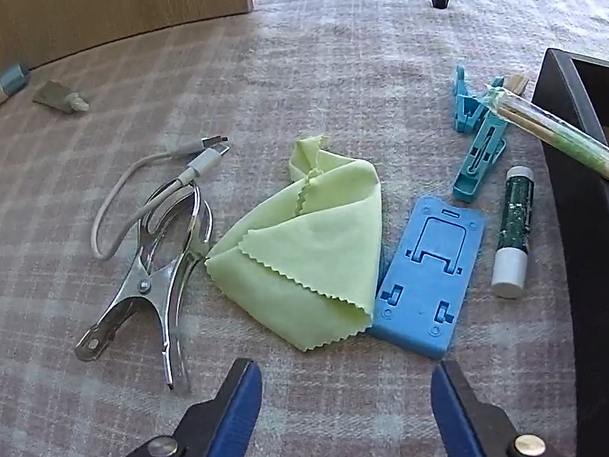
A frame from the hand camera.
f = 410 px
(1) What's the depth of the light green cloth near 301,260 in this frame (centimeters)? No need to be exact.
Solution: Somewhere near 17 cm.
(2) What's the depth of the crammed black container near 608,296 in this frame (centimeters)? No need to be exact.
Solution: Somewhere near 13 cm.
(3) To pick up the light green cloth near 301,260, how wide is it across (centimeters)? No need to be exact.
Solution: Approximately 9 cm.
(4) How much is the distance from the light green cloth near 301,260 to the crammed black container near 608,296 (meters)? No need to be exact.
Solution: That's roughly 0.13 m.
